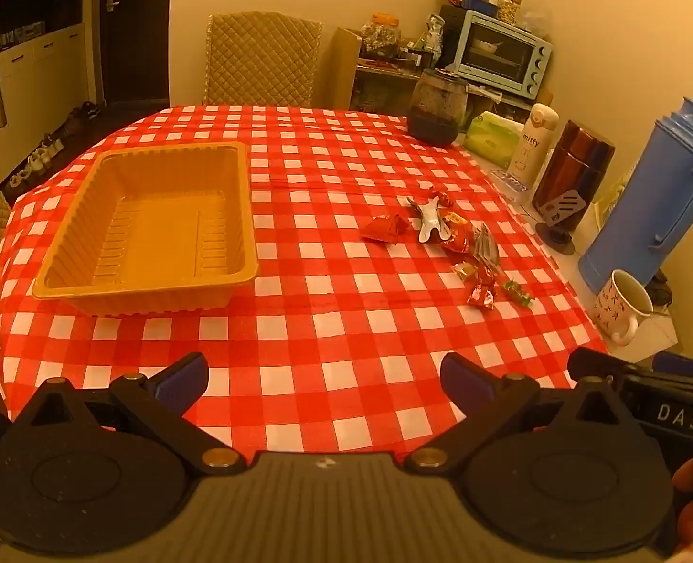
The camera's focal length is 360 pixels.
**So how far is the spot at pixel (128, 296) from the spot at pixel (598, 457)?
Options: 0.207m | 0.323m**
0.323m

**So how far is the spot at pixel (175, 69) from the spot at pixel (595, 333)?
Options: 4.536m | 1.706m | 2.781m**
1.706m

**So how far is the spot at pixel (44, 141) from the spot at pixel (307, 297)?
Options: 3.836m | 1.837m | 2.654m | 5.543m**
2.654m

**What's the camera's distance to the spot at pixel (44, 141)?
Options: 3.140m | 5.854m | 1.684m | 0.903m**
1.684m

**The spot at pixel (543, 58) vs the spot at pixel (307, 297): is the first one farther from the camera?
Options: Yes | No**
Yes

